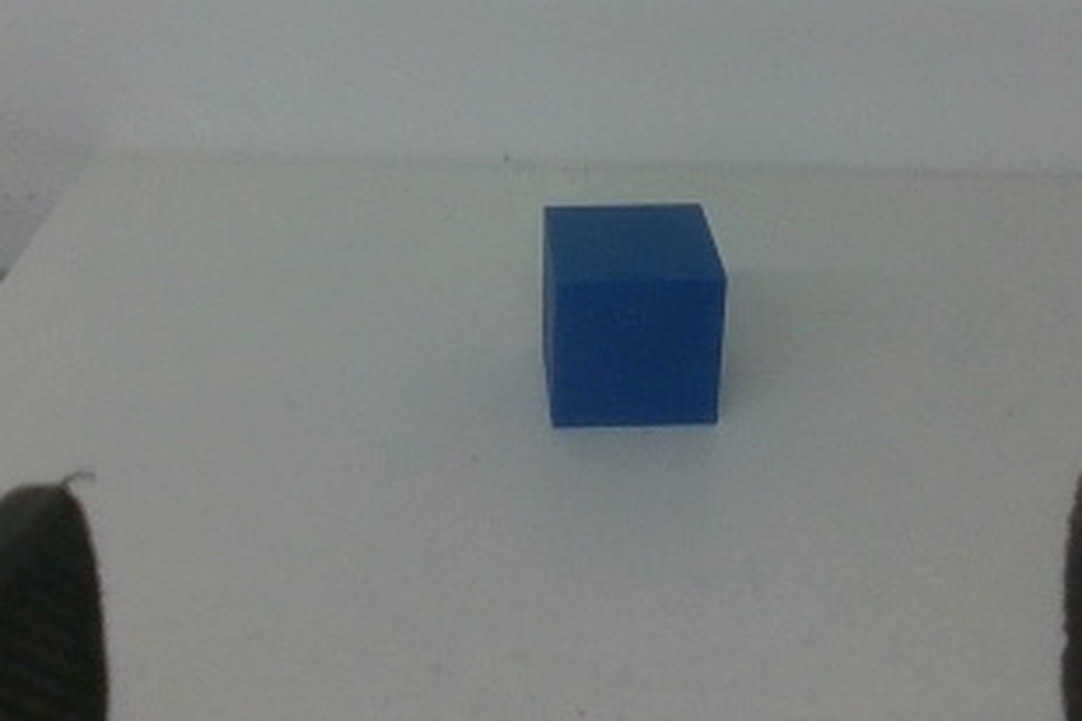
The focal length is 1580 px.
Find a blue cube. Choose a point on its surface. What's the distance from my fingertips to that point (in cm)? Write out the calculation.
Where the fingertips would meet: pixel (583, 592), depth ≈ 11.9 cm
Blue cube: pixel (639, 278), depth ≈ 44.1 cm
Forward = object depth - fingertip depth = 44.1 - 11.9 = 32.2 cm
Right of the fingertips ≈ 2.6 cm
Down from the fingertips ≈ -0.3 cm
Straight-line distance = sqrt(forward^2 + right^2 + down^2) = sqrt(32.2^2 + 2.6^2 + (-0.3)^2) = 32.3 cm
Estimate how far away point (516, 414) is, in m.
0.474
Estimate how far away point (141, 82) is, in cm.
62.7
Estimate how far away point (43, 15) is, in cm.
61.6
